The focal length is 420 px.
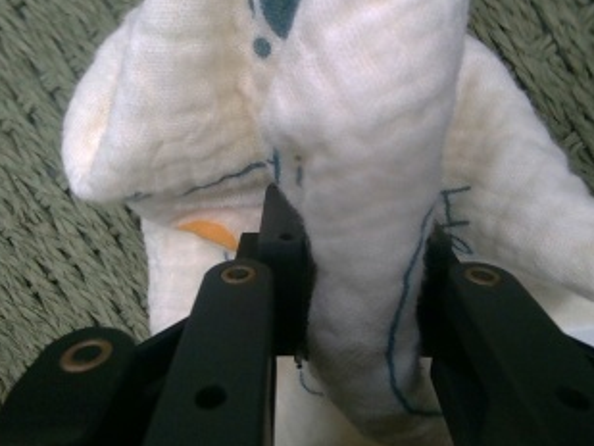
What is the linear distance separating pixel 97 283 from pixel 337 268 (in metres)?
0.09

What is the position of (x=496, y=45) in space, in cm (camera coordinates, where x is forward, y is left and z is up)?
(9.8, -4.8, 4.3)

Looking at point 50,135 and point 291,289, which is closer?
point 291,289

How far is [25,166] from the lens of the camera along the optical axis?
132 mm

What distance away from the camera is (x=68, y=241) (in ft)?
0.44

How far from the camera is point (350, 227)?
74 mm

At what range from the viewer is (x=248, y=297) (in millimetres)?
70

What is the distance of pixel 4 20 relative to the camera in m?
0.12

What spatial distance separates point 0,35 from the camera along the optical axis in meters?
0.13

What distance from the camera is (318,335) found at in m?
0.08

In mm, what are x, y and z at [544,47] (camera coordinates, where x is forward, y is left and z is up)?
(100, -61, 43)

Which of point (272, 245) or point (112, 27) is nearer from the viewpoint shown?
point (272, 245)

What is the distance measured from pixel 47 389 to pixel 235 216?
0.175 feet

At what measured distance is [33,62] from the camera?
0.412ft

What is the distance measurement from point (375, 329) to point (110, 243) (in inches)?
3.59

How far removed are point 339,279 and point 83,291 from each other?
97mm
